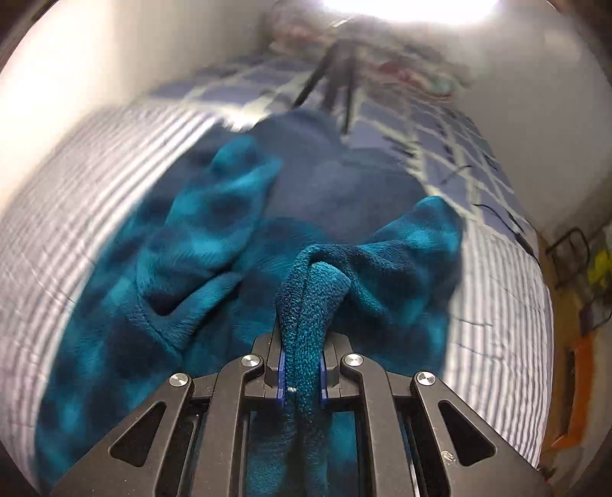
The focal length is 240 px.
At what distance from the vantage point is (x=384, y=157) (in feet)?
0.858

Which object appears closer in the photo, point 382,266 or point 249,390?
point 249,390

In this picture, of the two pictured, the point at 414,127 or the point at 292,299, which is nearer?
the point at 292,299

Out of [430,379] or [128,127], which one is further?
[128,127]

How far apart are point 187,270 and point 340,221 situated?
12.3 centimetres

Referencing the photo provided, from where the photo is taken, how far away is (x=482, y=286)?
209 millimetres

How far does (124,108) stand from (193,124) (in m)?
0.199

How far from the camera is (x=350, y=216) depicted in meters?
0.196

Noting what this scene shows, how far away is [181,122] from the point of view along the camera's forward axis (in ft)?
0.865

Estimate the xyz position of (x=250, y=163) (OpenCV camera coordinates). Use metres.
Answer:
(-0.046, -0.084, 0.198)

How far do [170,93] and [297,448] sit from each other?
52.1 cm

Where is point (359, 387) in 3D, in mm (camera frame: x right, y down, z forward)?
(18, 42, 65)

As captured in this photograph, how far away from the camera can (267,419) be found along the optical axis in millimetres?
70

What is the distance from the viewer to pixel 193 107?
0.960ft

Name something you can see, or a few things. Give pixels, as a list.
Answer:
- dark tripod [337,77]

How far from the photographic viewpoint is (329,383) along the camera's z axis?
2.68 inches

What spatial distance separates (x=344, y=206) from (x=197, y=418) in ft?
0.612

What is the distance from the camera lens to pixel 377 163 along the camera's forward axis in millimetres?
249
